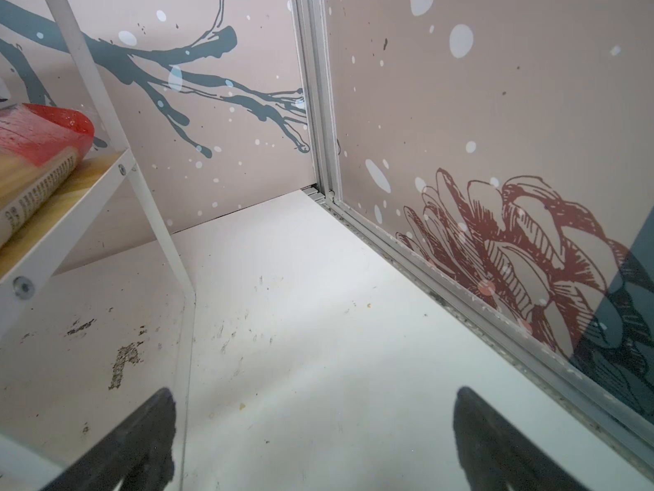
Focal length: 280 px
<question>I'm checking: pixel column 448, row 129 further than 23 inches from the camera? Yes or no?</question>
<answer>No</answer>
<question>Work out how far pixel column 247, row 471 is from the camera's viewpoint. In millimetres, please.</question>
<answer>180 millimetres</answer>
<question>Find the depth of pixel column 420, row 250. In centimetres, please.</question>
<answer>39.5 centimetres</answer>
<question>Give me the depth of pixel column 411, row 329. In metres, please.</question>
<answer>0.254 metres</answer>
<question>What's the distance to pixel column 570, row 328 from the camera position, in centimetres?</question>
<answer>25.1 centimetres</answer>
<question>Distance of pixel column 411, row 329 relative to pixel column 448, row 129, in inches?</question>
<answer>7.3 inches</answer>
